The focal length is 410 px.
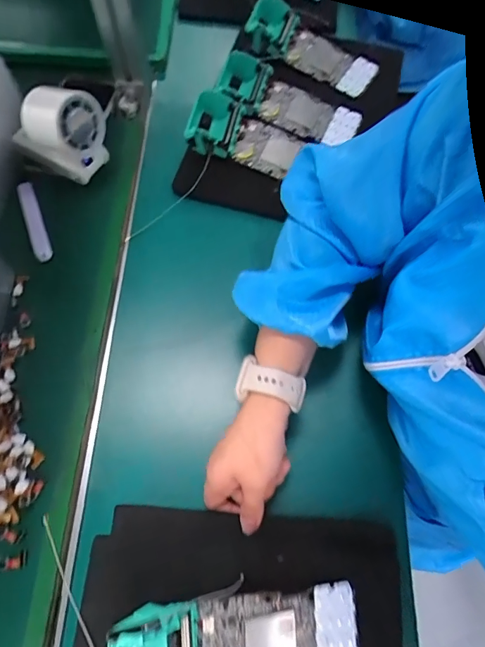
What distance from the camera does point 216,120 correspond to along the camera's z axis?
526 mm

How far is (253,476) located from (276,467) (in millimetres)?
20

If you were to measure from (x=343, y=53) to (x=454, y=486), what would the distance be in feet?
1.943

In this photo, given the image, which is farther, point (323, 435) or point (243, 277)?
point (323, 435)

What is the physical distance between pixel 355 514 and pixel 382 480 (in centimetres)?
4.5

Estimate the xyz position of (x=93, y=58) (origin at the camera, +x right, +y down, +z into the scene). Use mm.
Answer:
(-204, -363, 575)

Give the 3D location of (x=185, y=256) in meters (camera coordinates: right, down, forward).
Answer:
(-0.078, -0.091, 0.568)

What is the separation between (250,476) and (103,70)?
2.054ft

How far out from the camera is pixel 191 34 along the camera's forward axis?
0.669m

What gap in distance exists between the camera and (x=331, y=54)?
1.971 feet

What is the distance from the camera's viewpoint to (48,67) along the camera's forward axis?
1.731ft

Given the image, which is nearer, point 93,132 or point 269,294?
point 269,294

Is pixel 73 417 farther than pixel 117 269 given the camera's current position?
No

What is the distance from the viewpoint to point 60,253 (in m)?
0.457

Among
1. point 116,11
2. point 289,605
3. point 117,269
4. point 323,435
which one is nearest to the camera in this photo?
point 289,605

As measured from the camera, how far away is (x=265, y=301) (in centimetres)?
34.3

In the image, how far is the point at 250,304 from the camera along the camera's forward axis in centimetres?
34.8

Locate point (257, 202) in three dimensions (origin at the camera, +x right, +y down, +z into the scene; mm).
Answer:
(18, -151, 521)

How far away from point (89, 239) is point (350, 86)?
1.366ft

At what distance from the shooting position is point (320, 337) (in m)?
0.355

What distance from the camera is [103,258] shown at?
1.558 ft

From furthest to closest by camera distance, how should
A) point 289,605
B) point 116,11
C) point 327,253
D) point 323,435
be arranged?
point 116,11
point 323,435
point 327,253
point 289,605

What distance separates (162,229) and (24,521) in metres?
0.337
